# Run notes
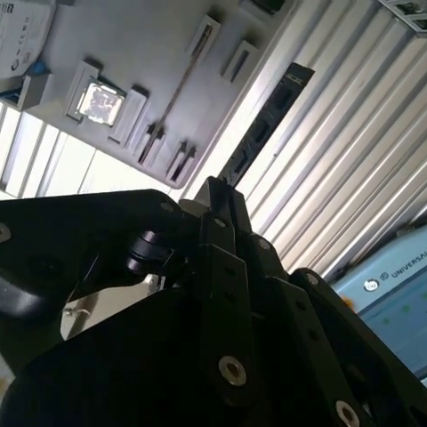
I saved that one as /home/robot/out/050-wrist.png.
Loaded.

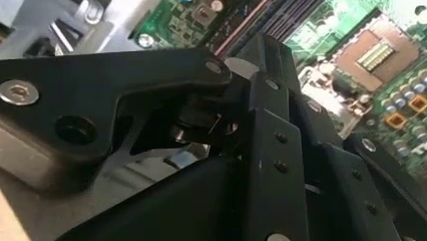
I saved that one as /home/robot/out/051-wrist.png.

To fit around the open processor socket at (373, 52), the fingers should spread 3.9 cm.
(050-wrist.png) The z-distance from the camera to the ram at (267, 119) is 14.4 cm.
